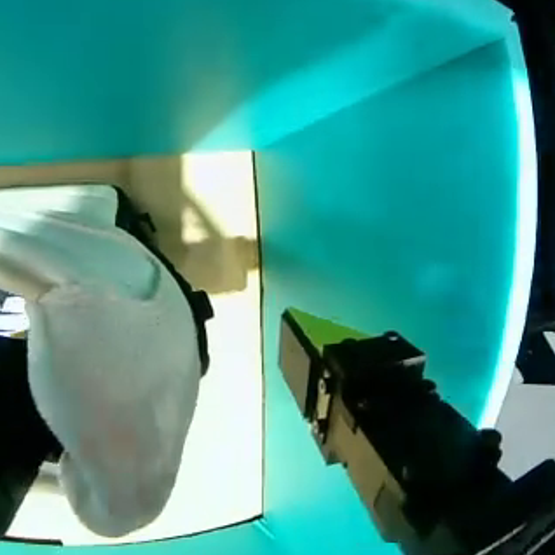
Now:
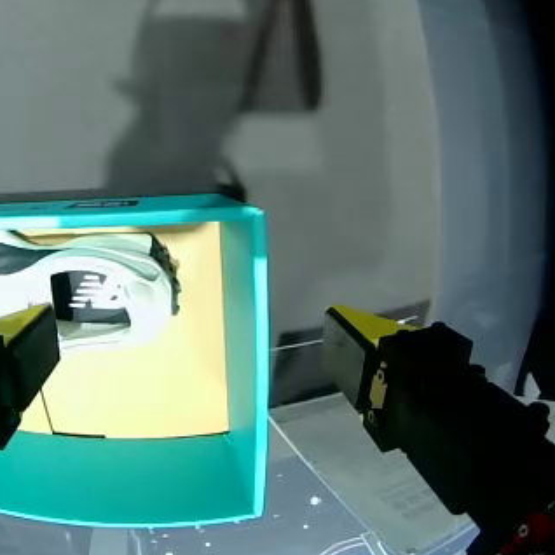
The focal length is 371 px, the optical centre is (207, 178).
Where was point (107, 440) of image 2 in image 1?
[67, 548]
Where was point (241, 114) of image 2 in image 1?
out of view
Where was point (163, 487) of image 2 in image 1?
out of view
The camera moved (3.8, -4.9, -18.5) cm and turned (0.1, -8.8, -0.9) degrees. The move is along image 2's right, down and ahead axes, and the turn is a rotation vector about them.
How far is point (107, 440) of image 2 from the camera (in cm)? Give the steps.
Match in image 1: (67, 548)
Lens distortion: too large to triangulate
Depth by eye ≈ 34.2 cm
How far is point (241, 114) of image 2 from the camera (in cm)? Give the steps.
Match in image 1: out of view, so can't triangulate
Depth by eye ≈ 36.9 cm
